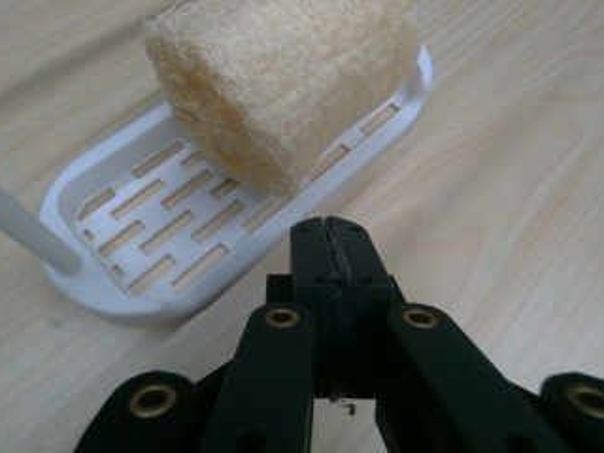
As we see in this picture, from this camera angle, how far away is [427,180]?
0.165 meters

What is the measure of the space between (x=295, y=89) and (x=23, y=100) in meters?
0.130

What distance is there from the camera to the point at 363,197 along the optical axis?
6.27 inches

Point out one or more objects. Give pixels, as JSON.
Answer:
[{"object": "white soap tray", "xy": [123, 284]}]

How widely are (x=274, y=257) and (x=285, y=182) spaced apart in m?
0.042

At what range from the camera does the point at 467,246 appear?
6.06 inches

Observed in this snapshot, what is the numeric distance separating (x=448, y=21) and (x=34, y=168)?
0.199 meters

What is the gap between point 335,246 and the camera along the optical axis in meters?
0.095

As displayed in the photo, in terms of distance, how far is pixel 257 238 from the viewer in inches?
5.70

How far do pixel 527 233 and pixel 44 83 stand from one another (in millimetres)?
207

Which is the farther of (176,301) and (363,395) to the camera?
(176,301)

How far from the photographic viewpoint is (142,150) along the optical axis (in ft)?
0.499

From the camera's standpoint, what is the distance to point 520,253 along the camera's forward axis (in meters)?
0.154

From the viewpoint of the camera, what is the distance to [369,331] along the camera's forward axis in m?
0.080

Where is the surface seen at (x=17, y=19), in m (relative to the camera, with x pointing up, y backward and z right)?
(0.096, -0.185, -0.132)

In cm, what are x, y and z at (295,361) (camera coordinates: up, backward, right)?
(-2.0, -6.1, -0.1)

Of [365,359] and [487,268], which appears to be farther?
[487,268]

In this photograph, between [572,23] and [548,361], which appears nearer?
[548,361]
